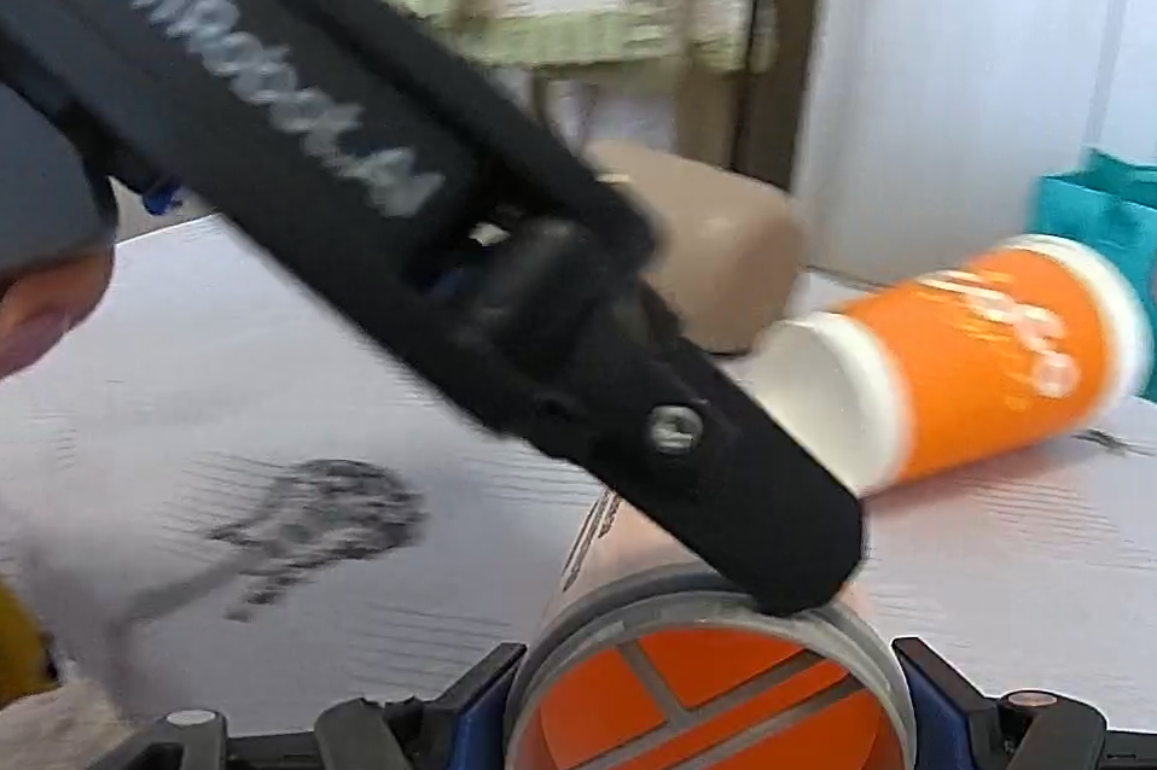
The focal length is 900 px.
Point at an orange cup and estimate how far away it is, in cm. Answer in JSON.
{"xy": [1012, 349], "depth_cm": 28.6}
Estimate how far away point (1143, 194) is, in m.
0.808
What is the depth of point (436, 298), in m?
0.078
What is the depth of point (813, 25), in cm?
102.9
